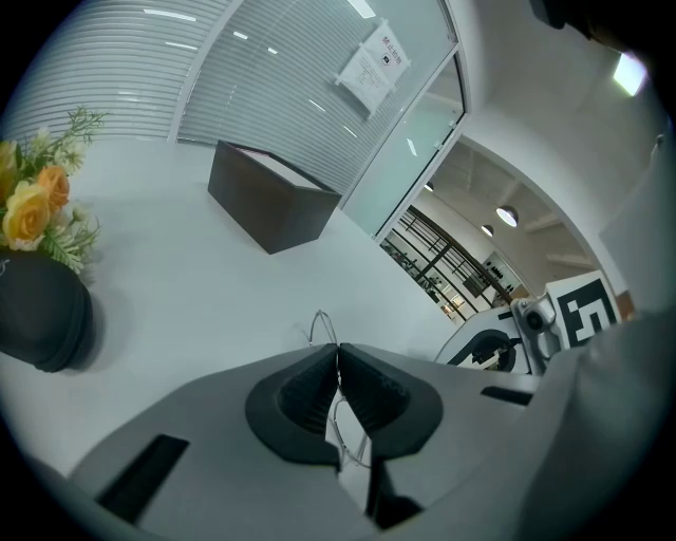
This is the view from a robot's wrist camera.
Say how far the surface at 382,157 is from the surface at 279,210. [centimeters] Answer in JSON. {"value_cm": 124.3}
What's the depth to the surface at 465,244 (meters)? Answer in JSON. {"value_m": 4.243}
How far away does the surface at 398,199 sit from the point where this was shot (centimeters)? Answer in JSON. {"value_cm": 182.0}
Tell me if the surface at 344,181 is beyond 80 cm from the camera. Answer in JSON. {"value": true}
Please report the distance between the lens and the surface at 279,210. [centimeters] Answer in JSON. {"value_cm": 17.9}
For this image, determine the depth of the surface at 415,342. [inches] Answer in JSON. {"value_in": 9.1}
